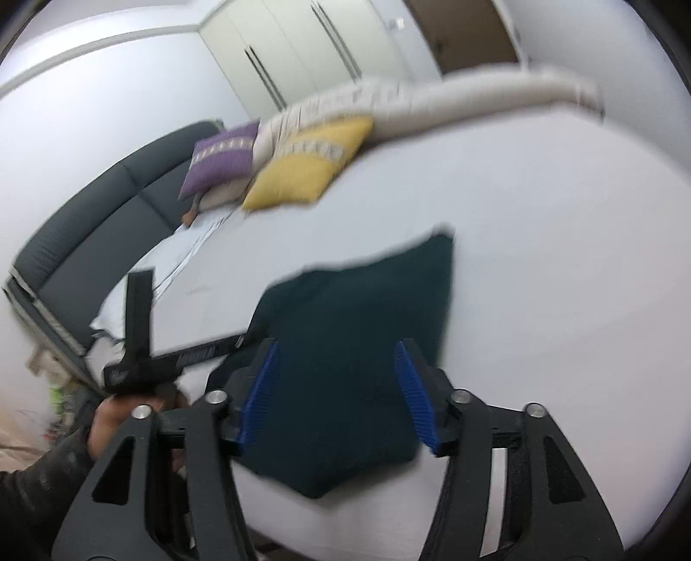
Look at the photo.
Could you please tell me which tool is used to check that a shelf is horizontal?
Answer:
A spirit level.
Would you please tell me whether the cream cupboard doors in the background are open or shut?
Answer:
They look shut.
Of the purple pillow at (x=220, y=156) and the spot at (x=559, y=193), is the latter farther from the camera? Reply YES or NO.
Answer:
NO
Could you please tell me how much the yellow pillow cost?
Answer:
Sorry, the photo can't show that.
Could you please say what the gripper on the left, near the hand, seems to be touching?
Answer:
The edge of a dark green cloth.
